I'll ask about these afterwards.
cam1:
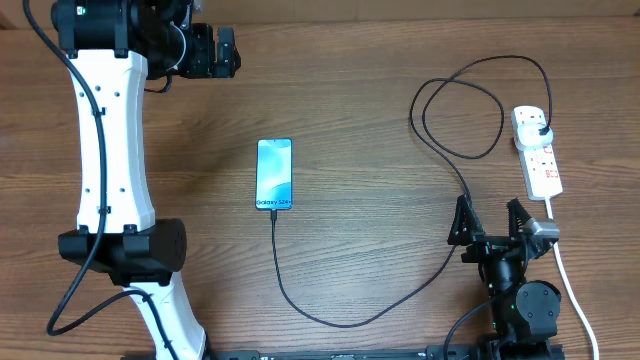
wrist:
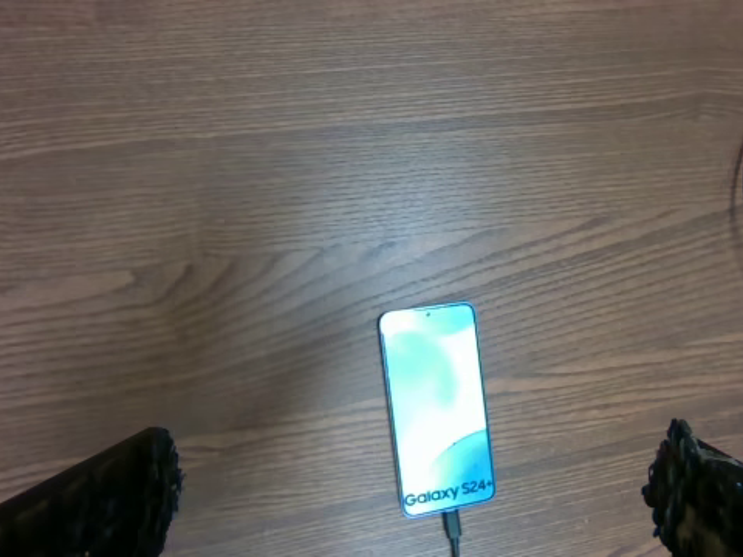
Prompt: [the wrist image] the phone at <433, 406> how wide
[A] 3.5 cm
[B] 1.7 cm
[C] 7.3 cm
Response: [C] 7.3 cm

